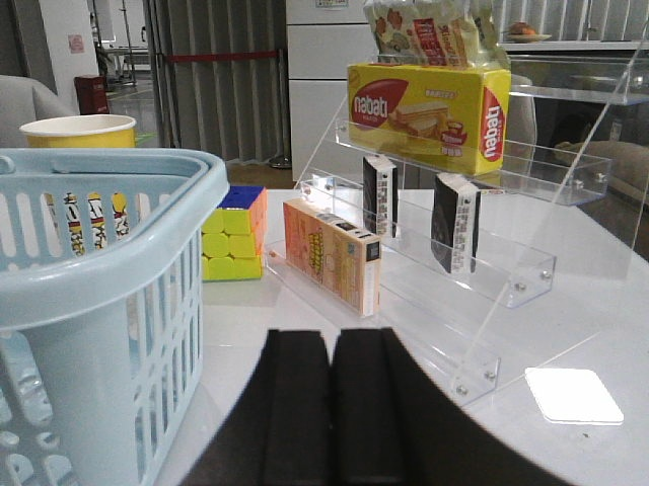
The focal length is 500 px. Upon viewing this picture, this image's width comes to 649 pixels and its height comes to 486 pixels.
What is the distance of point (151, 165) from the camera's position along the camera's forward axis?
0.384 m

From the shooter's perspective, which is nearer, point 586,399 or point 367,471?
point 367,471

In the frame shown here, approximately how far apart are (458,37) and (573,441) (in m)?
0.357

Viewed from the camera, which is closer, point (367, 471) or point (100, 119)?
point (367, 471)

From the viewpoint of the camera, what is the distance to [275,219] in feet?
2.508

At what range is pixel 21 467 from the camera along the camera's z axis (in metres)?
0.262

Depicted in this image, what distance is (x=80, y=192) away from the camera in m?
0.391

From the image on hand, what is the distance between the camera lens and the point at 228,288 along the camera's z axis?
0.568 meters

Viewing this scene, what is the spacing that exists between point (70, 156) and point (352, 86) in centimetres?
31.2

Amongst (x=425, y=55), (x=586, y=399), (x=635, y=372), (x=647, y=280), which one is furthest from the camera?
(x=647, y=280)

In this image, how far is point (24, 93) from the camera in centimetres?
160.1

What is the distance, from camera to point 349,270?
0.494 meters

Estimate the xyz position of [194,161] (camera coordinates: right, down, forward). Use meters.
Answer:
(-0.093, -0.051, 0.368)

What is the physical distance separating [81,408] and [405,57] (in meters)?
0.463

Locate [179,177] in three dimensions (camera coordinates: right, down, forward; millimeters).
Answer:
(-107, -41, 380)

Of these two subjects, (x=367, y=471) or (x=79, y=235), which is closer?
(x=367, y=471)

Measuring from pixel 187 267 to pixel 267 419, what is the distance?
10.21 inches

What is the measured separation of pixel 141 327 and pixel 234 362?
0.194m

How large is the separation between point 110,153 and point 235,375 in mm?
207

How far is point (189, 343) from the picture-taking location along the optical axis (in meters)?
0.363

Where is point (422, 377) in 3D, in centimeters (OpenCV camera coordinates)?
(1.9, 2.7, 9.4)

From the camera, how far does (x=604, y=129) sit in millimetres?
376

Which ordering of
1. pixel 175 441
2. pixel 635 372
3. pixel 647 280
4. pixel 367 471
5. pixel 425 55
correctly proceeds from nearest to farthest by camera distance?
pixel 367 471 < pixel 175 441 < pixel 635 372 < pixel 425 55 < pixel 647 280
